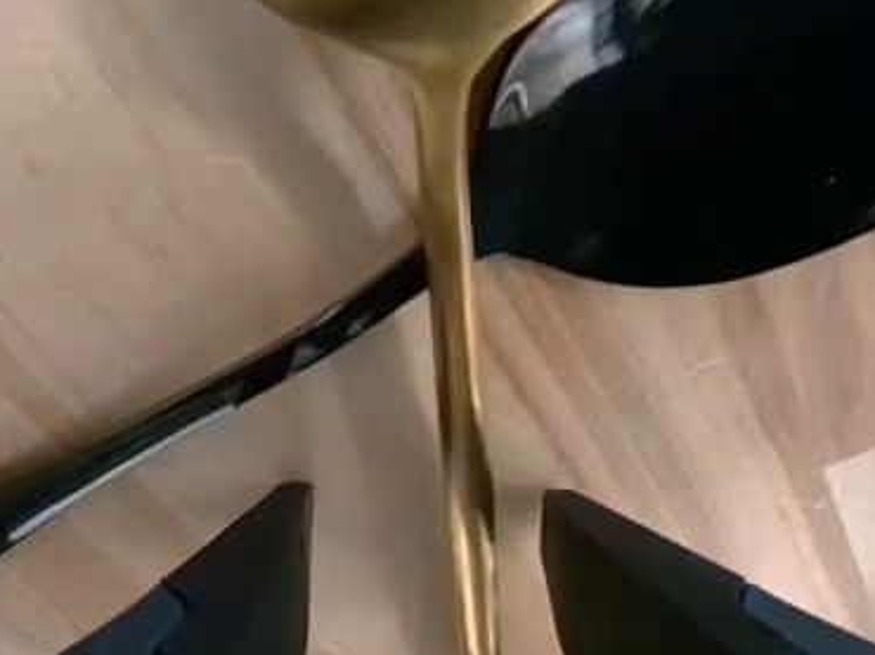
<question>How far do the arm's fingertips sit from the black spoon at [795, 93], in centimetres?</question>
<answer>6.7 cm</answer>
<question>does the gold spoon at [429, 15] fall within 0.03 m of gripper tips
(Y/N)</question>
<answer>N</answer>
